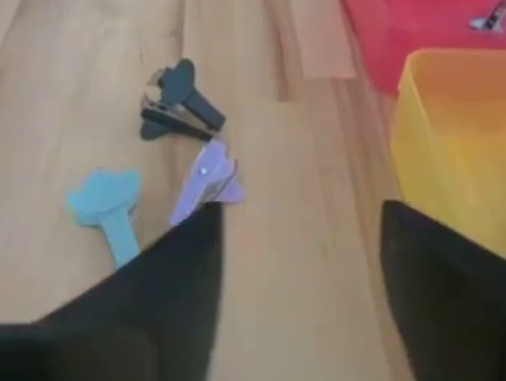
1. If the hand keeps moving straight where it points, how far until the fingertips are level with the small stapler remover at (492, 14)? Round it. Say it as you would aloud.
thirty-six centimetres
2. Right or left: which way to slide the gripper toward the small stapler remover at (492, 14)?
right
